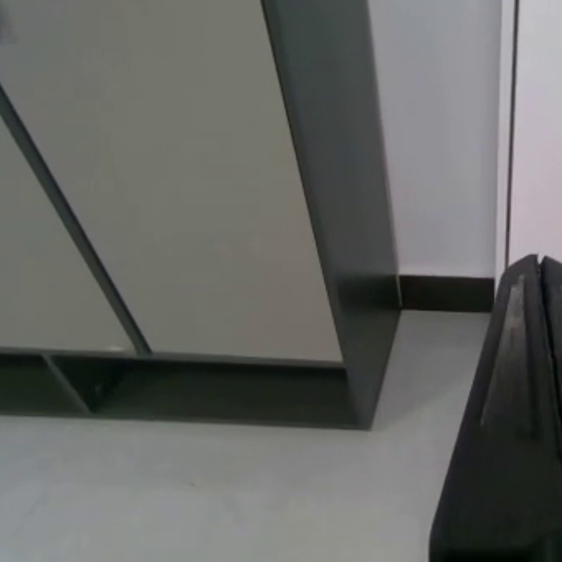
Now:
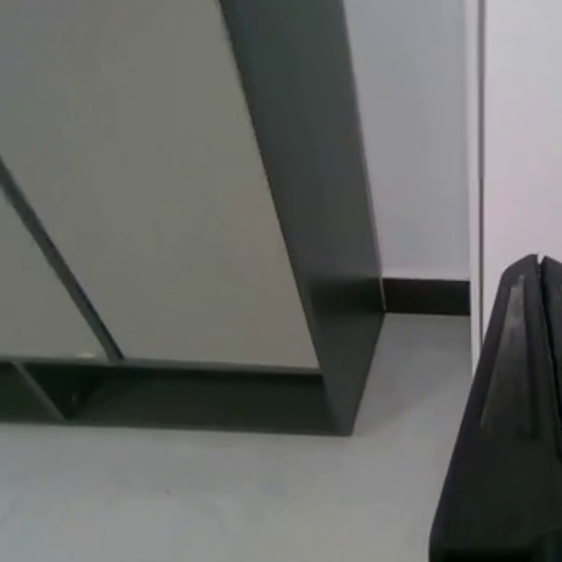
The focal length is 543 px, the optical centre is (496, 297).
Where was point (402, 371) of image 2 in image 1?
[420, 366]
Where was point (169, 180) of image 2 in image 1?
[203, 177]
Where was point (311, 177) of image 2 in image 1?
[338, 174]
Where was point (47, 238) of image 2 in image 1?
[82, 234]
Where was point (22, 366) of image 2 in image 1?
[50, 358]
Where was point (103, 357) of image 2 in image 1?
[131, 351]
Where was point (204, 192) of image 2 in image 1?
[237, 188]
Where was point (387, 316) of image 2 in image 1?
[403, 313]
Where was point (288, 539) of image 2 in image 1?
[312, 530]
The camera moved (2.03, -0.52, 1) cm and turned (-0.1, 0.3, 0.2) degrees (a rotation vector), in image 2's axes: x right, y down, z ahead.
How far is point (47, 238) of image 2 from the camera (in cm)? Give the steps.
In image 1: (82, 234)
Lens distortion: too large to triangulate
Depth by eye ≈ 47.9 cm
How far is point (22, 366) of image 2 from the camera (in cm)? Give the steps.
In image 1: (50, 358)
Lens distortion: too large to triangulate
Depth by eye ≈ 58.9 cm
